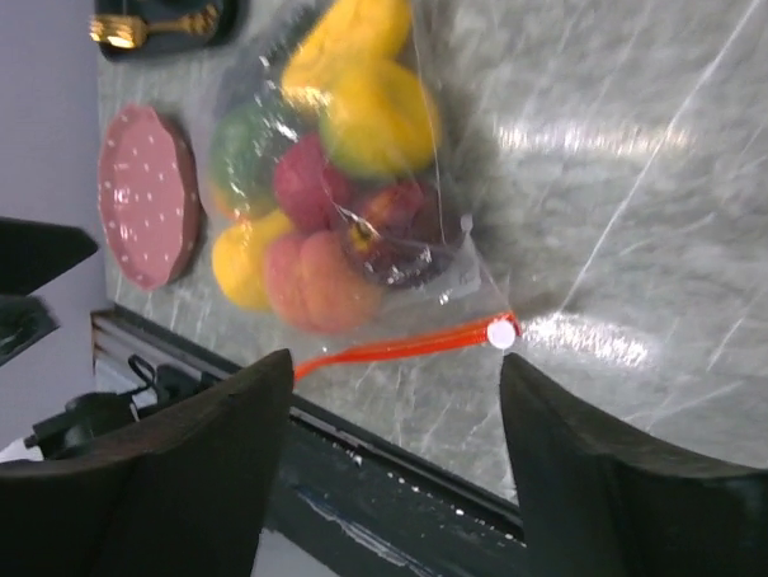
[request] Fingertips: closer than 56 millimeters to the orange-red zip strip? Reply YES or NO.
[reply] NO
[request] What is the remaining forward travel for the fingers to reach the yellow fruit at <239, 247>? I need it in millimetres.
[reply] Around 177 millimeters to go.
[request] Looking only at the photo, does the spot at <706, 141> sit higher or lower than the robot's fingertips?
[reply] In the photo, the spot at <706, 141> appears higher than the robot's fingertips.
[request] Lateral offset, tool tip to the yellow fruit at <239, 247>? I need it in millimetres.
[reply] Looks like 119 millimeters to the left.
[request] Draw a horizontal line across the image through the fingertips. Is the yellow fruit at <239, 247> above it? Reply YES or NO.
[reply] YES.
